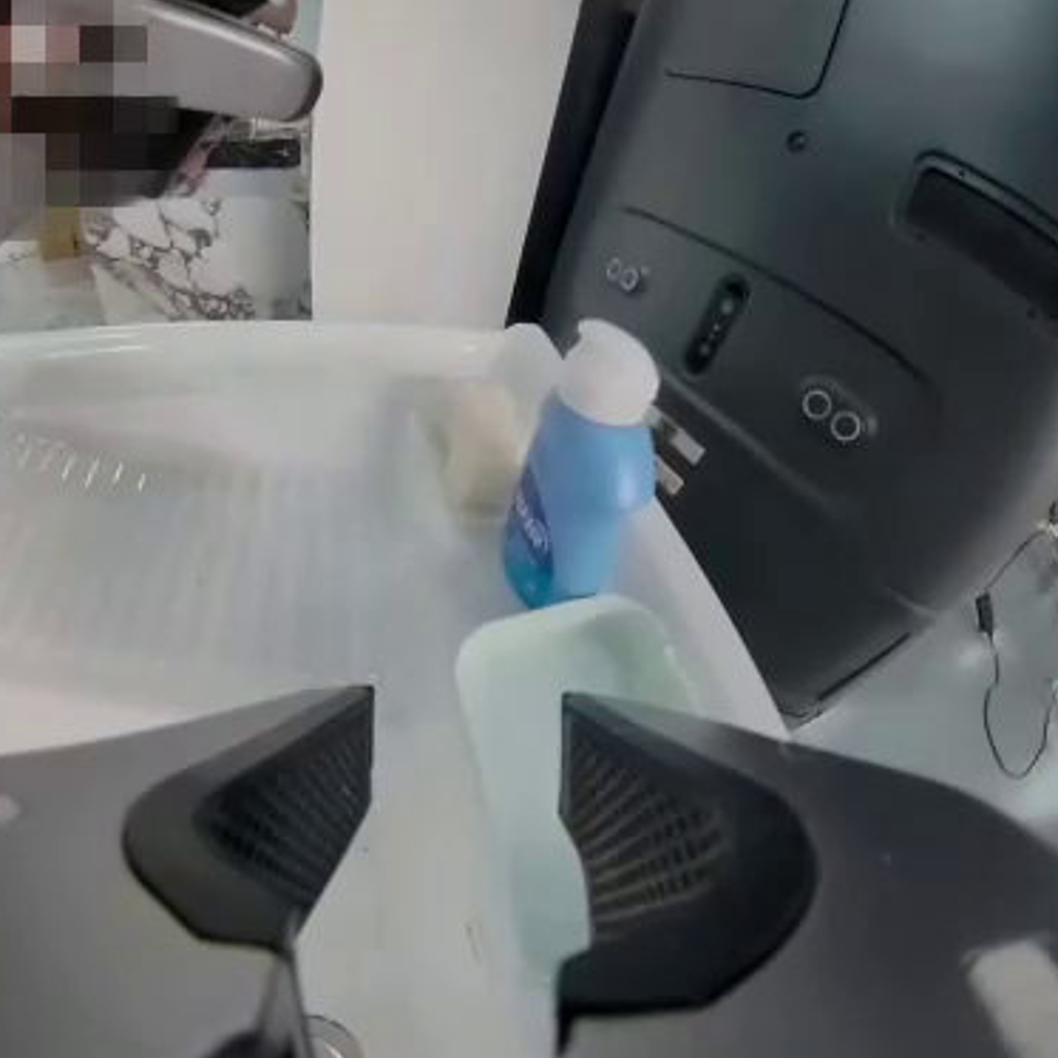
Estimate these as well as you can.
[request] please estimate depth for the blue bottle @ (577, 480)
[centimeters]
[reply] The blue bottle @ (577, 480) sits about 13.1 cm away.
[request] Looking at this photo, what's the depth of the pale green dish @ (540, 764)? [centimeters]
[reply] 13.8 cm.
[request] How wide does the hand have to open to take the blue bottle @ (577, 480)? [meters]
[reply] Around 0.042 m, I'd say.
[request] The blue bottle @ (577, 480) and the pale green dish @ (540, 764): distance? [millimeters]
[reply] 103 mm
